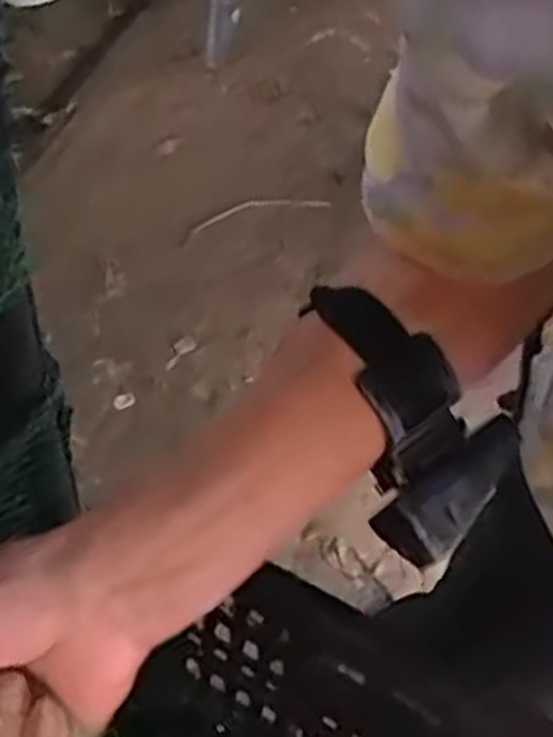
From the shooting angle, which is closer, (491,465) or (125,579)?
(125,579)

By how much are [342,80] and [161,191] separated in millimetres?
484

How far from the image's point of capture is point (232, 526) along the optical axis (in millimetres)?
360

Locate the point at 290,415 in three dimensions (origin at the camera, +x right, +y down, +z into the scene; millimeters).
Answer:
(5, 18, 369)

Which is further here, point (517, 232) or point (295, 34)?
point (295, 34)

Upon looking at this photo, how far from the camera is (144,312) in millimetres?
1348

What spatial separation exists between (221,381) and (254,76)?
2.424 feet

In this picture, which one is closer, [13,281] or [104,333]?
[13,281]

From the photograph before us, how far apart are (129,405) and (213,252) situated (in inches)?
11.44

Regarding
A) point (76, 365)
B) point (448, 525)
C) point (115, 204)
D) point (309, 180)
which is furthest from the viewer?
point (309, 180)

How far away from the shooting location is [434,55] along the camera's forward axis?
0.275 meters

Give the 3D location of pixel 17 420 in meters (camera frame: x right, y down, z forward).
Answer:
(-0.131, 0.026, 0.474)

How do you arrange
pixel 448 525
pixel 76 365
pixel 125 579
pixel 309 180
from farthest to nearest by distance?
pixel 309 180 → pixel 76 365 → pixel 448 525 → pixel 125 579

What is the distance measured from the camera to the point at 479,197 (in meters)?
0.346

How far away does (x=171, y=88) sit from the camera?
5.526 feet

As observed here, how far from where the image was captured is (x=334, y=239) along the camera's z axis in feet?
4.908

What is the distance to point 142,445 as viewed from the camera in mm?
1234

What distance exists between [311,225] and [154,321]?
1.063 feet

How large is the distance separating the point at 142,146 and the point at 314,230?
0.340m

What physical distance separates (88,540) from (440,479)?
5.63 inches

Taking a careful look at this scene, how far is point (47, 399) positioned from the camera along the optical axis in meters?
0.485

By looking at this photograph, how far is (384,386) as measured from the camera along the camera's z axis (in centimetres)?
37.4

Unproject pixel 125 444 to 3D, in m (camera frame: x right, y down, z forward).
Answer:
(-0.196, 0.098, 1.232)
